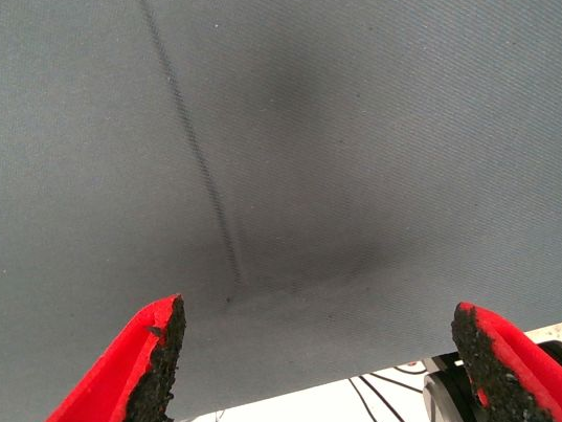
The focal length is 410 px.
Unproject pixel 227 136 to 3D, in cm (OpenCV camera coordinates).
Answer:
(-1.9, -2.6, 14.6)

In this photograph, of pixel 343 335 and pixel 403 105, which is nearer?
pixel 403 105

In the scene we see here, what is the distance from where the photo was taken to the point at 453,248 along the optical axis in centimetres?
17.9

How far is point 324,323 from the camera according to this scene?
0.617 ft

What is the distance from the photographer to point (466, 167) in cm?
16.3

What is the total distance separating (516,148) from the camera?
0.162 metres

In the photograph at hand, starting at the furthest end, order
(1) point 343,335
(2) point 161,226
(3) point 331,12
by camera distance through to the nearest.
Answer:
(1) point 343,335
(2) point 161,226
(3) point 331,12

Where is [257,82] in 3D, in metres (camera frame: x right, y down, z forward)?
(-0.008, -0.044, 0.139)

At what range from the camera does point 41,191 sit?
0.481ft

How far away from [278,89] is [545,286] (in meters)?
0.161

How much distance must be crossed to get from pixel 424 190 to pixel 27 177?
0.149 meters

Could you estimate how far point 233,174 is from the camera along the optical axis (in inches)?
6.00

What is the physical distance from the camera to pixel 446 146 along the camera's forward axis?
0.158 m

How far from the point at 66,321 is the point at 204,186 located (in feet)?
0.281

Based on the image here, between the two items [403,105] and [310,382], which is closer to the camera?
[403,105]

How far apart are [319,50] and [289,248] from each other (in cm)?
7.7

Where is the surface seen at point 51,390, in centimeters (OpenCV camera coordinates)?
(-10.6, 8.3, 18.6)

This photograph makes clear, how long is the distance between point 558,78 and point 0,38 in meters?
0.192

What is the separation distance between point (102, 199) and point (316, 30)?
0.317 feet

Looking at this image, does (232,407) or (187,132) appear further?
(232,407)

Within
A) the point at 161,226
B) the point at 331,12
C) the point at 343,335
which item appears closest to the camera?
the point at 331,12

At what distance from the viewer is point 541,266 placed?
190 mm

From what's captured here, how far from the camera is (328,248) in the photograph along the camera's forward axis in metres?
0.171
